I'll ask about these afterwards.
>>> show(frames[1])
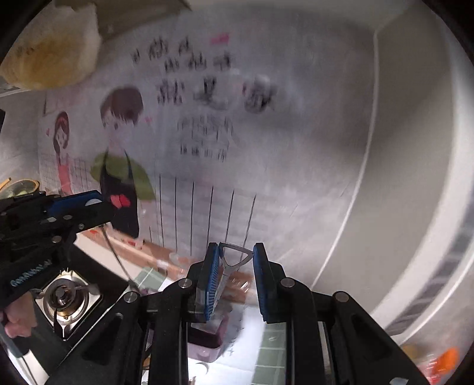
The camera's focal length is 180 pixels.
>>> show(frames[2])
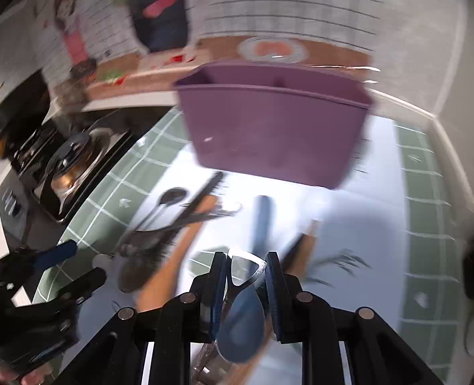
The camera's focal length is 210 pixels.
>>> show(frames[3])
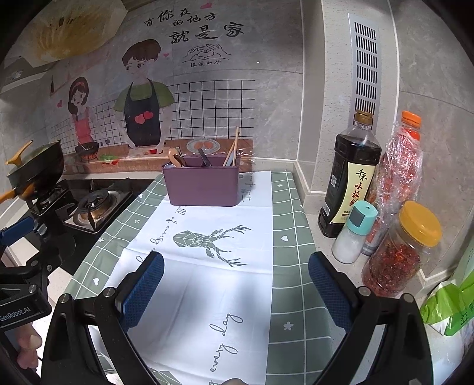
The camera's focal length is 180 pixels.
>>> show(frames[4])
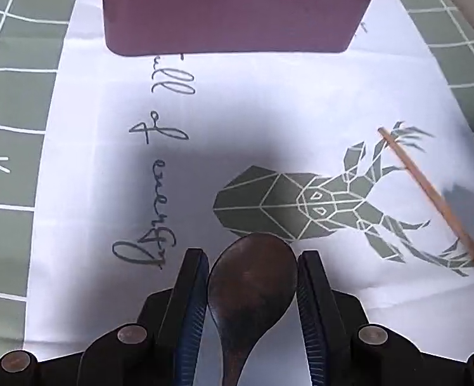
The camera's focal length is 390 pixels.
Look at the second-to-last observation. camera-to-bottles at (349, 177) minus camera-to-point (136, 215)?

Approx. -14.1 cm

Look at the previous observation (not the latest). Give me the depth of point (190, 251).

Approx. 33.8 cm

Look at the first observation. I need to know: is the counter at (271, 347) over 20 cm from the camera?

Yes

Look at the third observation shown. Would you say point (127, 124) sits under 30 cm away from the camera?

No

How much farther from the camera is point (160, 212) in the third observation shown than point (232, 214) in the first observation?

8.2 cm

